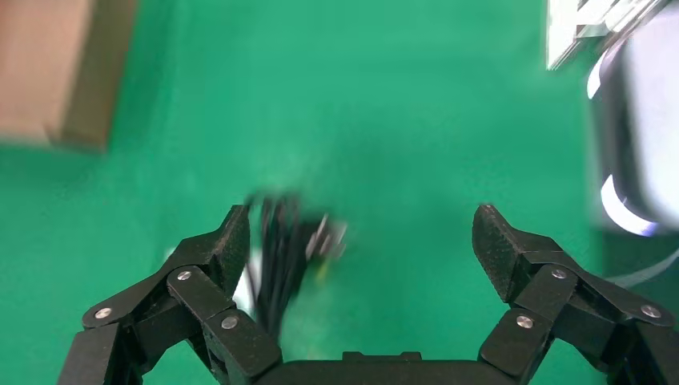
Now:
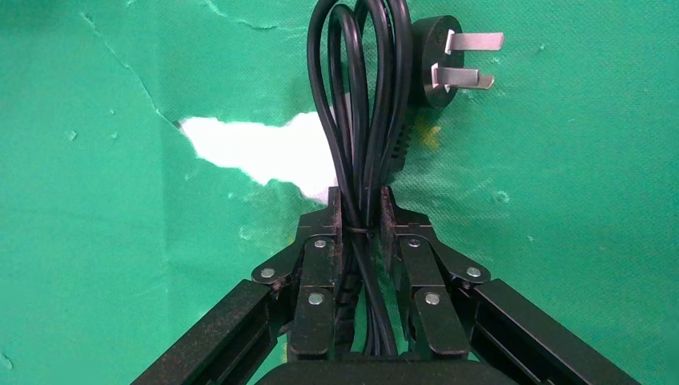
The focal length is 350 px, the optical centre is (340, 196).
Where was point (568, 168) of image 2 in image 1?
[411, 299]
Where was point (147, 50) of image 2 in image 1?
[155, 208]
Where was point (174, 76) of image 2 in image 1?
[170, 226]
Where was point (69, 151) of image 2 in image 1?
[84, 271]
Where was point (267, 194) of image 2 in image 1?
hidden
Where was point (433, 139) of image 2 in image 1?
[333, 278]
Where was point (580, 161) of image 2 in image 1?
[417, 295]
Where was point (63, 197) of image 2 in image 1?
[72, 305]
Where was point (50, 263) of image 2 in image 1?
[47, 358]
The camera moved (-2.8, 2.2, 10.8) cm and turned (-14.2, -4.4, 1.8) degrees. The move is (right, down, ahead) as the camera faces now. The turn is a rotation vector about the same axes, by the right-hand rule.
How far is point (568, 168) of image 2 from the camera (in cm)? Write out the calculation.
In image 1: (411, 299)
Lens distortion: small
Corrected for the turn = (411, 299) rotated by (14.2, 4.4, -1.8) degrees = (438, 208)
Disparity in x = 438 - 568 = -130 px
Pixels from centre = 438 - 340 = 98 px
Depth = (focal length · move right - pixels from centre · move ahead) / disparity = (350 · (-2.8) - 98 · 10.8) / (-130) = (-980 - 1058.4) / (-130) = -2038.4 / (-130) = 15.7 cm
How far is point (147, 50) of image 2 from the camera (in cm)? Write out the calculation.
In image 1: (155, 208)
Lens distortion: small
Corrected for the turn = (155, 208) rotated by (14.2, 4.4, -1.8) degrees = (184, 127)
Disparity in y = 127 - 50 = 77 px
Pixels from centre = 127 - 196 = -69 px
Depth = (focal length · move down - pixels from centre · move ahead) / disparity = (350 · 2.2 - (-69) · 10.8) / 77 = (770 - (-745.2)) / 77 = 1515.2 / 77 = 19.7 cm
